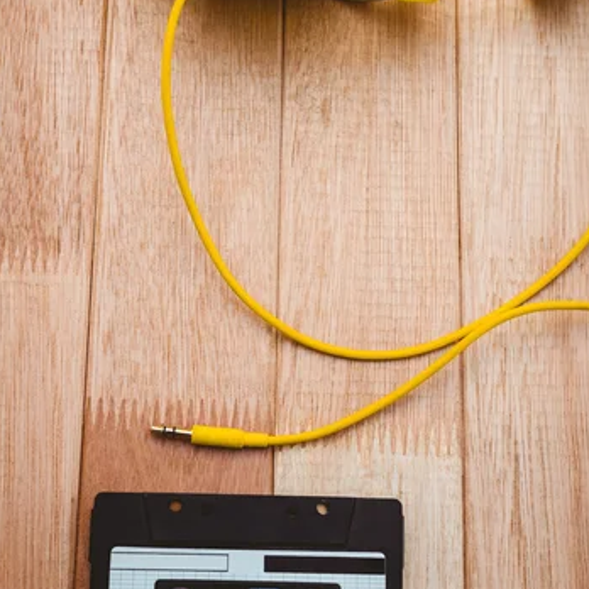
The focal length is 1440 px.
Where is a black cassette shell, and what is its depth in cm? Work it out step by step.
Pixel: (244, 533)
Opposite edges: (92, 574), (400, 571)
Span in the image = sqrt((400 - 92)^2 + (574 - 571)^2) = 308 px
Real span: about 10.2 cm
Depth = focal length * real span / span in the image = 1440 * 10.2 / 308 = 47.7 cm
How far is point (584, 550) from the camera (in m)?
0.488
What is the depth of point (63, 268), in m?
0.492
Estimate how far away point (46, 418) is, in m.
0.483
